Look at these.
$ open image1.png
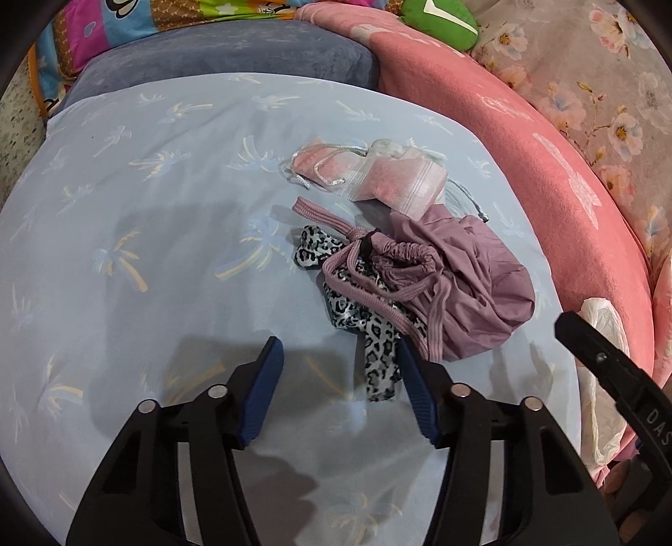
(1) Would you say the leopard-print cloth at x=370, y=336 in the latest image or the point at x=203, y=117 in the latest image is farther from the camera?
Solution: The point at x=203, y=117 in the latest image
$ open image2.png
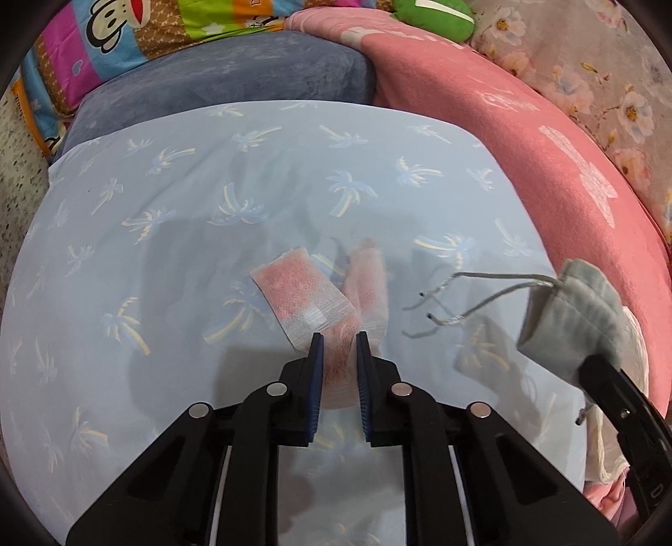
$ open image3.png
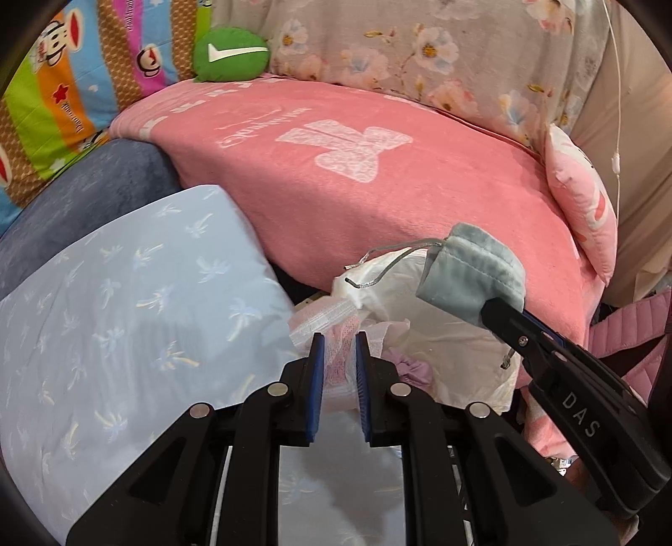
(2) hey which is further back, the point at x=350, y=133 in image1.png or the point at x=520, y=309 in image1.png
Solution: The point at x=350, y=133 in image1.png
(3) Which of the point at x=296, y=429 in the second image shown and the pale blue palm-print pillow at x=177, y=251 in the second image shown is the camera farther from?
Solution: The pale blue palm-print pillow at x=177, y=251 in the second image shown
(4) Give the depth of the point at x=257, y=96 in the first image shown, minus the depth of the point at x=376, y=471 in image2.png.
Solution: 9.6 cm
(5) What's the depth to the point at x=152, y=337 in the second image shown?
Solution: 13.0 cm
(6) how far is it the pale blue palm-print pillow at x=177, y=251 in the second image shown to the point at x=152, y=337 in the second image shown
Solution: 6.4 cm
